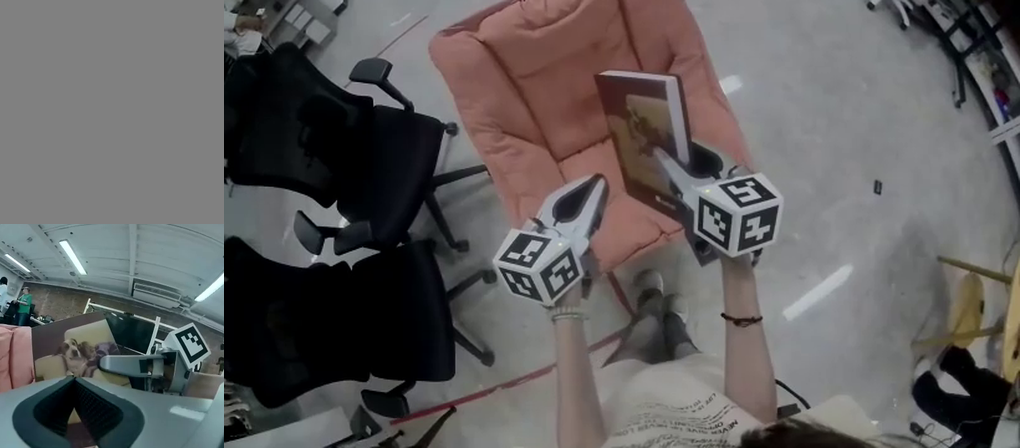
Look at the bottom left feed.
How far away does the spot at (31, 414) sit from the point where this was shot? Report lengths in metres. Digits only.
0.043
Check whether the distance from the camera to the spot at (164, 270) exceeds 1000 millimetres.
Yes
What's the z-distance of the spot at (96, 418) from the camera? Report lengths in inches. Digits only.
3.2
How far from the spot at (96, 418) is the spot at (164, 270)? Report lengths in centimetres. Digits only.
322.4
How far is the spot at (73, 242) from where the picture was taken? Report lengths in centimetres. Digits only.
207.3
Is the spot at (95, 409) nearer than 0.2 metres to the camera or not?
Yes
